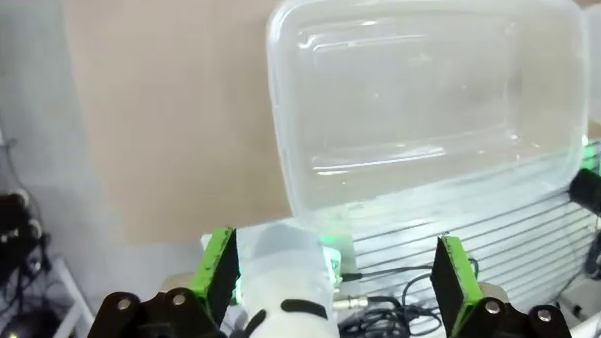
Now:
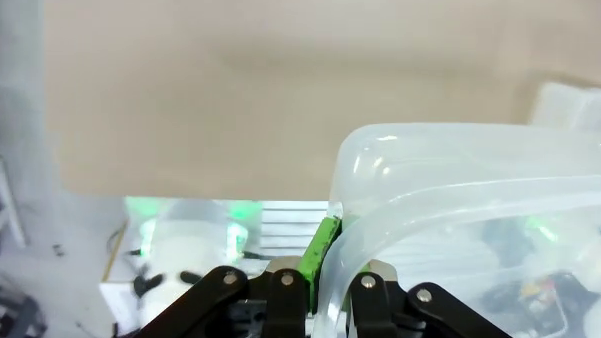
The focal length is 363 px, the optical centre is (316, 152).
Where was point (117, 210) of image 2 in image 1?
hidden
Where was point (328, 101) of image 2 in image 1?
[396, 74]
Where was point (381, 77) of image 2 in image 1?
[439, 38]
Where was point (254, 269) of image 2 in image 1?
[357, 291]
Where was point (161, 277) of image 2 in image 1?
[264, 313]
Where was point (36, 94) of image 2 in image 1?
[83, 186]
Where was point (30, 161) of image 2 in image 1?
[91, 254]
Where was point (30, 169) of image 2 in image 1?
[92, 262]
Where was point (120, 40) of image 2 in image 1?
[169, 63]
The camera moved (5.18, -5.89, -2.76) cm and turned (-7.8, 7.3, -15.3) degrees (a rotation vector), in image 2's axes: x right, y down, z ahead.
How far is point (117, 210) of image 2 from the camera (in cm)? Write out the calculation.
Same point in image 1: hidden, so can't triangulate
Depth by eye ≈ 134.3 cm
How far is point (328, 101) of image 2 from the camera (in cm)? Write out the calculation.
Same point in image 1: (396, 74)
Lens distortion: small
Without the rotation = (396, 74) rotated by (7.8, -7.3, 15.3) degrees = (375, 42)
Shift in y = 42 − 101 = -59 px
Pixels from centre = 42 − 152 = -110 px
Depth = (focal length × move down − pixels from centre × move ahead) / shift = (363 × (-5.89) − (-110) × (-2.76)) / (-59) = (-2138.07 − 303.6) / (-59) = -2441.67 / (-59) = 41.4 cm
